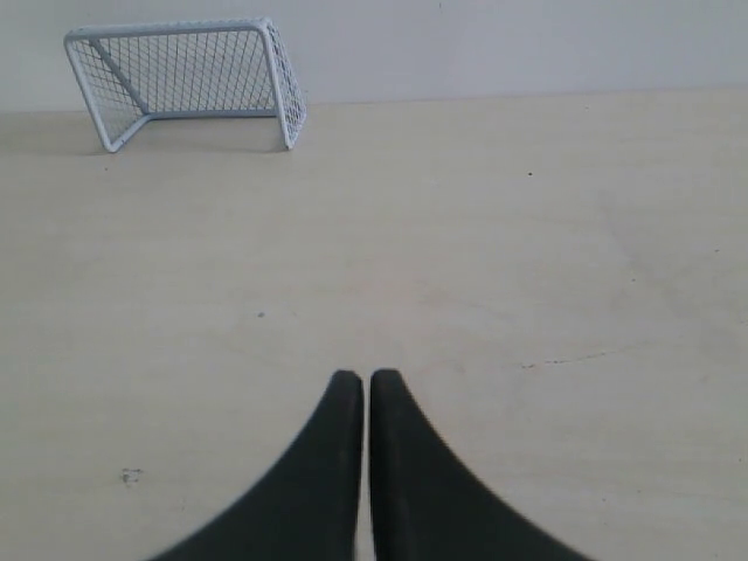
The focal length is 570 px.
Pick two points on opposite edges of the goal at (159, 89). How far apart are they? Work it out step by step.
True span ≈ 21.7 cm
Edge pixels: (82, 93), (297, 83)
Span in pixels = √((297 - 82)² + (93 - 83)²) = 215 px
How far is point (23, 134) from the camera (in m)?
0.69
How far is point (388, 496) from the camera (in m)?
0.07
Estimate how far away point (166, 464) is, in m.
0.31
